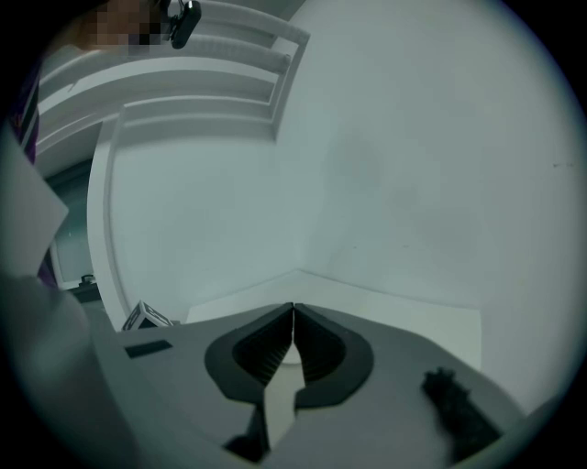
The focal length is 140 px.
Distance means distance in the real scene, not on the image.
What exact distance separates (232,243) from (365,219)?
59.3 cm

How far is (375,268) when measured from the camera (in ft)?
1.35

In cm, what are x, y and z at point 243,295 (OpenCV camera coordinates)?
(-23.4, 28.5, 58.5)

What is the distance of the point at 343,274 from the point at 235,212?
58.3 centimetres

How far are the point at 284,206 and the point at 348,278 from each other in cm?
53.4

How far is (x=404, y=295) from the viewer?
33.2 centimetres

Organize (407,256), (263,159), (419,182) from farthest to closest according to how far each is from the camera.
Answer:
(263,159)
(407,256)
(419,182)

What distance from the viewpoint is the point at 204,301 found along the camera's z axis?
0.55 m

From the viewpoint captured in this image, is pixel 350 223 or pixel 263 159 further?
pixel 263 159

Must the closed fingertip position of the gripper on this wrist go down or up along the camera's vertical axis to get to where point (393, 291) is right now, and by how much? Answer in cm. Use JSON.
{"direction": "down", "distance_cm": 13.1}

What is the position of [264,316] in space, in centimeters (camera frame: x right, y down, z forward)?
(-2.0, 5.7, 8.5)

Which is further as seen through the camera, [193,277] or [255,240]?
[255,240]

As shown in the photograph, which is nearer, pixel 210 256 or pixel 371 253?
pixel 371 253

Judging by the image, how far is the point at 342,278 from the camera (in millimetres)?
537

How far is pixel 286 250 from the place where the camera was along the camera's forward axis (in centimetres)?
80.8

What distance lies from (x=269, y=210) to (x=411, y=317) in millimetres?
755

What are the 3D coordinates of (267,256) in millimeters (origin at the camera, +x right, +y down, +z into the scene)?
(-149, 123, 744)

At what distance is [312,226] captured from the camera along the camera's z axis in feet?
2.13

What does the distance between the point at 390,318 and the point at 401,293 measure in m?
0.10

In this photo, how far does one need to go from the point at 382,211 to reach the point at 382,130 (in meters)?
0.24

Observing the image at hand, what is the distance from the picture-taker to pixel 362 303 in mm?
377

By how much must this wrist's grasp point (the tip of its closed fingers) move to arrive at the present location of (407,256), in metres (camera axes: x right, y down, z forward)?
(0.325, 0.013, 0.216)

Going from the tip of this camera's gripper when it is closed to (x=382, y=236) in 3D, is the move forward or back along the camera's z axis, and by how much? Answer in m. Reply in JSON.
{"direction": "forward", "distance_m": 0.274}

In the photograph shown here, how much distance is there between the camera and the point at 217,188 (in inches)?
24.57

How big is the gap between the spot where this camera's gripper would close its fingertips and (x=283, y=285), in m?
0.57

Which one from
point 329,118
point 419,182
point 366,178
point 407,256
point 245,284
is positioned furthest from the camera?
point 245,284

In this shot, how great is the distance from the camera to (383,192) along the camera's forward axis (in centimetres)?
35.6
